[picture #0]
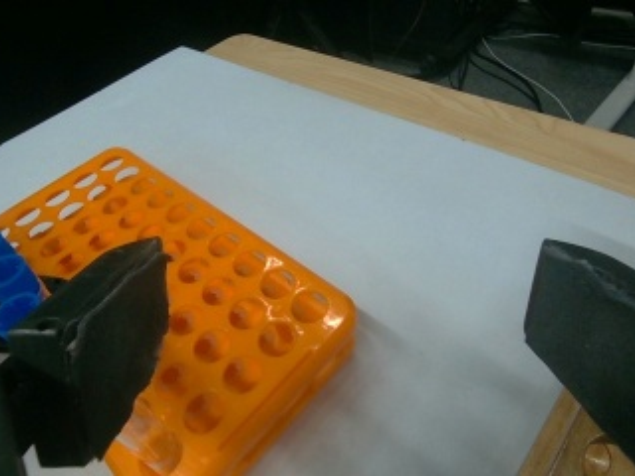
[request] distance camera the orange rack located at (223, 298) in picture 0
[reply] 0.228 meters
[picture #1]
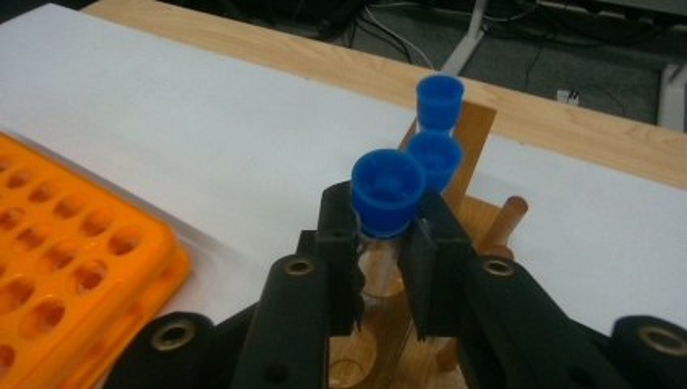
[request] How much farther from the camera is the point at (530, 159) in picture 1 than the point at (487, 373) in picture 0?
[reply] 0.041 meters
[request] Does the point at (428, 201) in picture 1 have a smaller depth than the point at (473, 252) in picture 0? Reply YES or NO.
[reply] YES
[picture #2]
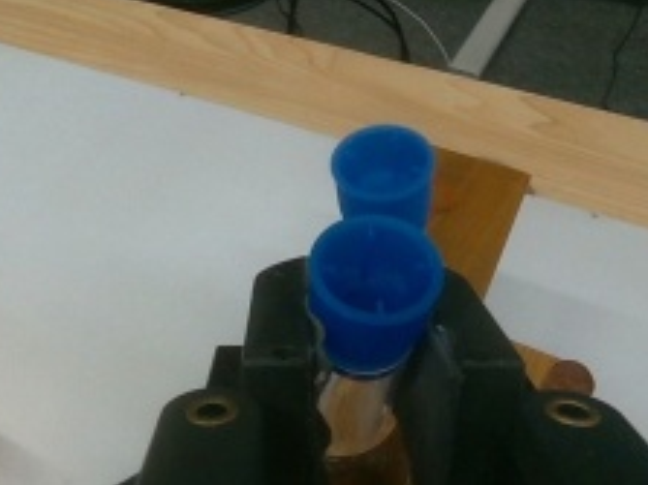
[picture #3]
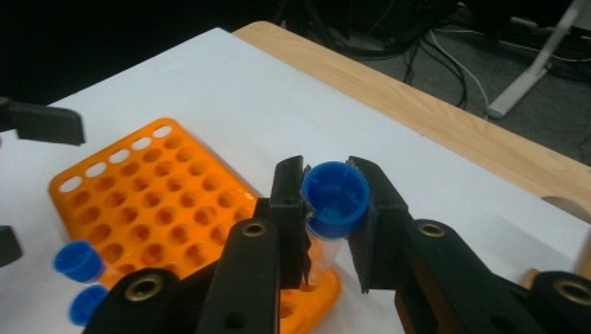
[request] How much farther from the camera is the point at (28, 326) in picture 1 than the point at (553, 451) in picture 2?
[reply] 0.089 meters
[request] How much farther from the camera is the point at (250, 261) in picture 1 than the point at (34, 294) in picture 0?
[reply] 0.072 meters
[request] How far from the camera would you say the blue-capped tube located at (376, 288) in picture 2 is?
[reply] 0.089 meters
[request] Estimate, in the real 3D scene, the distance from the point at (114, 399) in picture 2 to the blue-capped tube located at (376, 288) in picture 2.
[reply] 0.152 meters
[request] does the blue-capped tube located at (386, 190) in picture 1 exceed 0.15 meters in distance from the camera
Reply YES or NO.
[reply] NO
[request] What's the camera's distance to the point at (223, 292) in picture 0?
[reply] 0.229 meters
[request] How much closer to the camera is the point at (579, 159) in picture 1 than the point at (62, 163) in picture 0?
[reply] 0.143 meters
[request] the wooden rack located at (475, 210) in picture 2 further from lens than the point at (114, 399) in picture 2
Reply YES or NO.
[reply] NO
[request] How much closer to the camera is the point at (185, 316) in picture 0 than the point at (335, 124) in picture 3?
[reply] 0.143 meters
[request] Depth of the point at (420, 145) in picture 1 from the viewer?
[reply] 0.088 meters
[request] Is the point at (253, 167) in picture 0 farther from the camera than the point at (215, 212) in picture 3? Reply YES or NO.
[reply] YES
